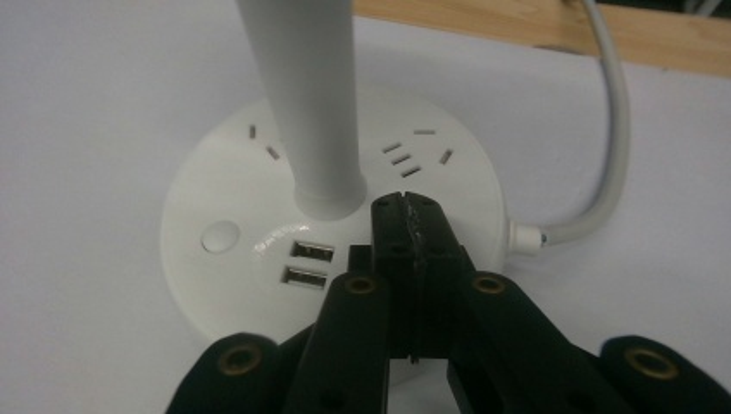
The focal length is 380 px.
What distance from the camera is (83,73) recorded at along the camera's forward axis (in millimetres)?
214

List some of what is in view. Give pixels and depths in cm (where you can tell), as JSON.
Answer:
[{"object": "stem", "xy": [302, 95], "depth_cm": 8.4}, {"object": "round button", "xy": [218, 235], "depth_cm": 11.9}, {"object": "white cord", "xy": [618, 130]}]

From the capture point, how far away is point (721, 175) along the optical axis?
6.46 inches

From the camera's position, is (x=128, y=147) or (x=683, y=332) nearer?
(x=683, y=332)

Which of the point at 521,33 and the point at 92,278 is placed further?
the point at 521,33

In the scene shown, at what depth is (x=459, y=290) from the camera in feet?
0.238

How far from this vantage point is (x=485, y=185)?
0.127 m

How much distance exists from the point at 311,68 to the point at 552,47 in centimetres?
23.0

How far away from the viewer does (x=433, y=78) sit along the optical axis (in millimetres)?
203

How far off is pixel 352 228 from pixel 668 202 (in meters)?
0.138

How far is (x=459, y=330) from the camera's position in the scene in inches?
2.88

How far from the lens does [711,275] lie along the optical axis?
0.457 feet

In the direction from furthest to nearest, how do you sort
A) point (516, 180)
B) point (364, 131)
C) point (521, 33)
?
1. point (521, 33)
2. point (516, 180)
3. point (364, 131)

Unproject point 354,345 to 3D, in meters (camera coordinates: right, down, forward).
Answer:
(-0.001, 0.021, 0.058)

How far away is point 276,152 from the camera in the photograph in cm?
13.7

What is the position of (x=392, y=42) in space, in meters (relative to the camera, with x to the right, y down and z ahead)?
(0.017, -0.099, 0.222)

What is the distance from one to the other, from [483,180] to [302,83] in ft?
0.243

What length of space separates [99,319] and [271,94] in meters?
0.112
